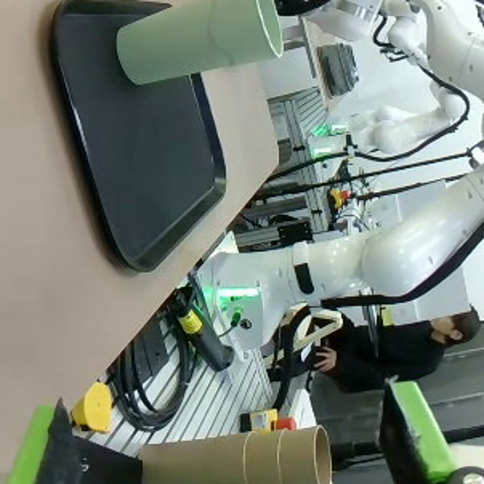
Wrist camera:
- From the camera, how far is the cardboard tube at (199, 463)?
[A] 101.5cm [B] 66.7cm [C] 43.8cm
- B
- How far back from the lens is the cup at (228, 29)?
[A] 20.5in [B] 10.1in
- A
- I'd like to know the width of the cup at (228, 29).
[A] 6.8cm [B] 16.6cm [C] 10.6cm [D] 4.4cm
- A
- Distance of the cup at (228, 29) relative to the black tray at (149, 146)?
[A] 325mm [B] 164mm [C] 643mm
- B
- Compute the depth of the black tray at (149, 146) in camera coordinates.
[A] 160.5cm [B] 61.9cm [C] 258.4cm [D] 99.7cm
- B
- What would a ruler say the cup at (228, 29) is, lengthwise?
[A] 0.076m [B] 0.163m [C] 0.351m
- B
